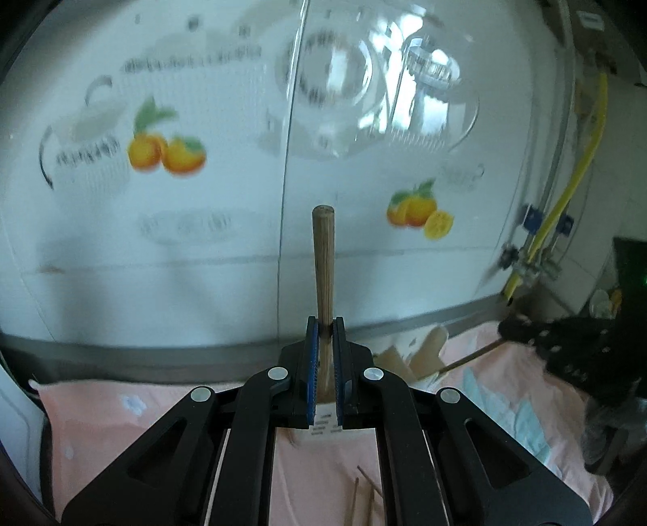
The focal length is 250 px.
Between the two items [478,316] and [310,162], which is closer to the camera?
[310,162]

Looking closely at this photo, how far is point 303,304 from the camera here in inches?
10.26

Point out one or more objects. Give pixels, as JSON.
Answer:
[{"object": "wooden chopstick", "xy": [323, 263]}]

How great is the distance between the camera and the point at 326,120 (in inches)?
6.67

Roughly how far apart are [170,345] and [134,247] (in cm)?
12.7

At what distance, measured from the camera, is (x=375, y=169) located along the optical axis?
204 millimetres

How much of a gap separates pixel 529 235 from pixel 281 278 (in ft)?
1.273

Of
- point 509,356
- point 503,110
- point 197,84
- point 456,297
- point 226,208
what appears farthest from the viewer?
point 509,356

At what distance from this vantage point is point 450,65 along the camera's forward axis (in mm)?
163

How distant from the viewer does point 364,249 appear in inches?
9.74

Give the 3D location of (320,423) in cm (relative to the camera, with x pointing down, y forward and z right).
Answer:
(16.2, 21.4, -0.6)

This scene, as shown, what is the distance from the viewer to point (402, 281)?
0.292m

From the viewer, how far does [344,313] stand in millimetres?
288

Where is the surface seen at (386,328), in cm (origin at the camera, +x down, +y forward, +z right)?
(8.8, 31.5, 8.0)

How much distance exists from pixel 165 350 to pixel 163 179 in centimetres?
19.1

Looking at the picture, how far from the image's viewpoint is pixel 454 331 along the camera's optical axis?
36.4 cm

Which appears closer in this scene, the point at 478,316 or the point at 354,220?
the point at 354,220

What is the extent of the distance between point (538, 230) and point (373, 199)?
37.9 cm
